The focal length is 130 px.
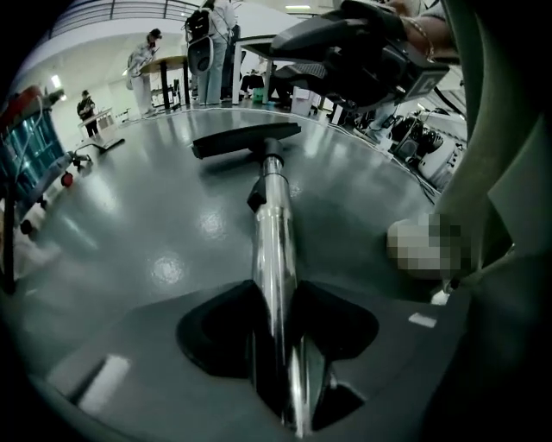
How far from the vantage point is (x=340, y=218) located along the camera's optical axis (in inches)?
6.77

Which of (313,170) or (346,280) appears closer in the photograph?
(346,280)

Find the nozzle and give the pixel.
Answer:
(245, 137)

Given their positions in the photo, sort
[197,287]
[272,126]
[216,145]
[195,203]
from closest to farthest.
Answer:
[197,287], [195,203], [216,145], [272,126]

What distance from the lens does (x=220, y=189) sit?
17.6cm

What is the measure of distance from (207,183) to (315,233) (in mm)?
170

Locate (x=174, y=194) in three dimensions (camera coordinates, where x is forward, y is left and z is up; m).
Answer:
(0.158, 0.146, 0.035)

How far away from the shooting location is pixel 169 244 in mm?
113

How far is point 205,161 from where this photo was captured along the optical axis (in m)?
0.224

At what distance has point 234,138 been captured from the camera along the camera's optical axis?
204 mm

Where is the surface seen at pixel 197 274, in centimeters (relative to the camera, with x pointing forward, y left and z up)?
(10.1, 6.9, -4.9)

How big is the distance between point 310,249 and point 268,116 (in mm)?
840

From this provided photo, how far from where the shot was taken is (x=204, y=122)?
1.533 feet

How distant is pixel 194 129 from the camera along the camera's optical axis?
14.78 inches

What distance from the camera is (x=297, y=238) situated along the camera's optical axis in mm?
142

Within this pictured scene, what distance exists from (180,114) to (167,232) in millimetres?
1107

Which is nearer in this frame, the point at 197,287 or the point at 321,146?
the point at 197,287

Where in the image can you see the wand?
(274, 232)

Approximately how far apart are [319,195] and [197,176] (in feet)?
0.667
